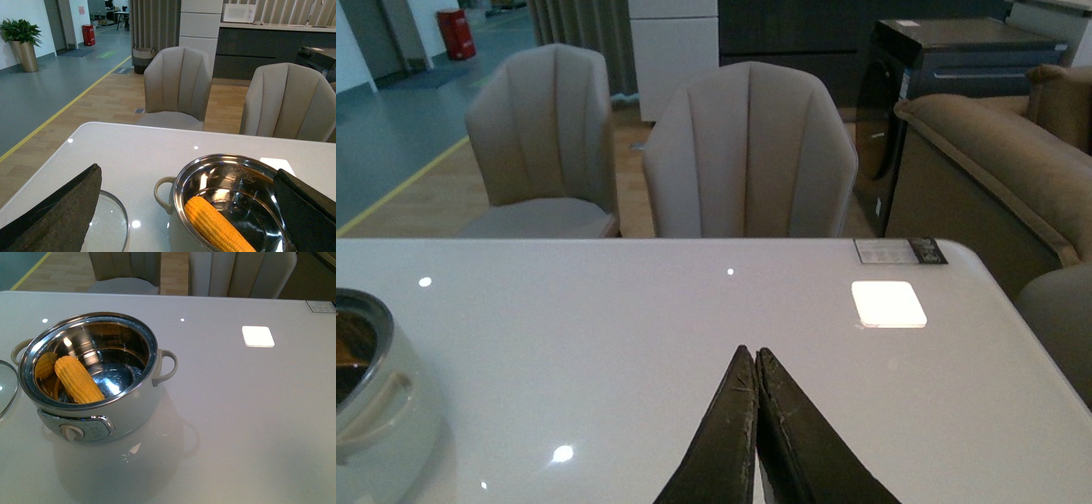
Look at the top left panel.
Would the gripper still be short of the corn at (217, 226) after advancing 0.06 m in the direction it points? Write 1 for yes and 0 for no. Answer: 1
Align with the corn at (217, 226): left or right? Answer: right
